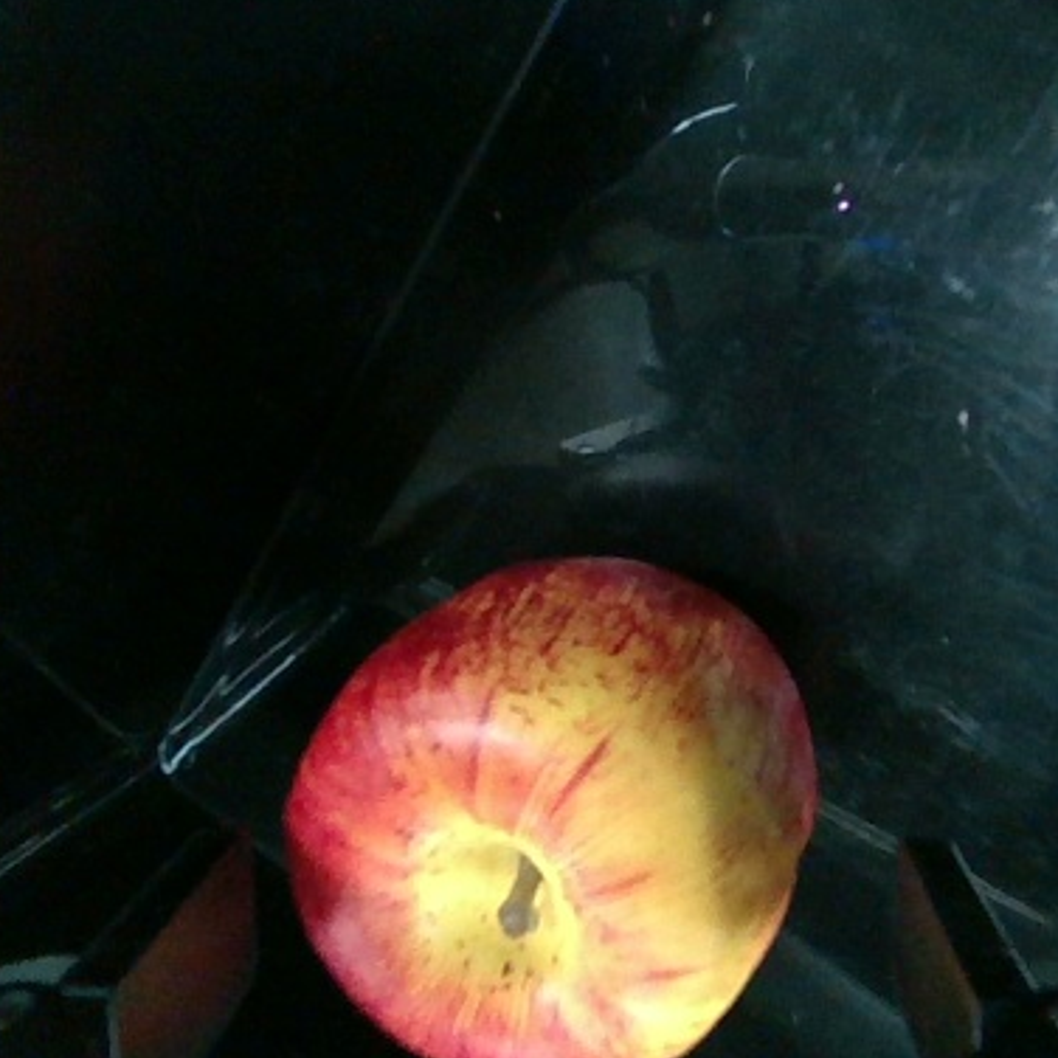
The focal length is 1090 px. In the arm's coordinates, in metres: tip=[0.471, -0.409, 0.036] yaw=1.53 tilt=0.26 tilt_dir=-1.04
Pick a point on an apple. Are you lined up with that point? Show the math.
Apple: pixel (552, 823)
Where the gripper would land: (573, 899)
Gap right in the picture ≈ 0.006 m
Gap up in the picture ≈ 0.028 m
Picture right, in the arm's axes = (cos(yaw), sin(yaw)) = (cos(1.53), sin(1.53)) = (0.041, 0.999)
Picture up, in the arm's axes = (-sin(yaw), cos(yaw)) = (-0.999, 0.041)
Move = gap right × picture right + gap up × picture up = 0.006 × (0.041, 0.999) + 0.028 × (-0.999, 0.041) = (-0.028, 0.007) m
Goal = tip + move = (0.471, -0.409) + (-0.028, 0.007) = (0.443, -0.402) m
Distance to move = √((-0.028)² + 0.007²) = 0.029 m
Lined up (within 0.02 m)? 0.029 ≥ 0.02, so no
